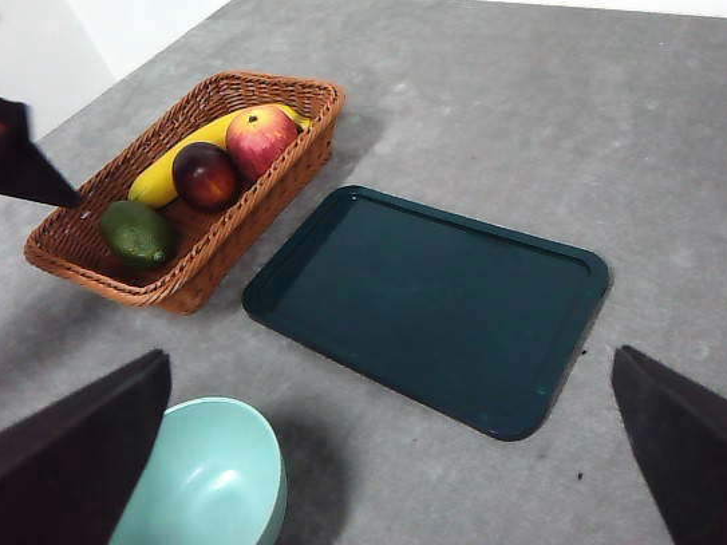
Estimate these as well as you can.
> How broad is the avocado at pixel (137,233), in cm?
roughly 5.2cm
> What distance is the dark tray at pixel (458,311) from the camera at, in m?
roughly 0.462m
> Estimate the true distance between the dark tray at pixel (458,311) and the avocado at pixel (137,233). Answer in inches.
roughly 11.7in
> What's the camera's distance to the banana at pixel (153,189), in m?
roughly 0.596m
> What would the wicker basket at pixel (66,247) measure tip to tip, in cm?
roughly 29.5cm
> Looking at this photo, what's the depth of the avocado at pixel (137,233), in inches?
roughly 21.4in
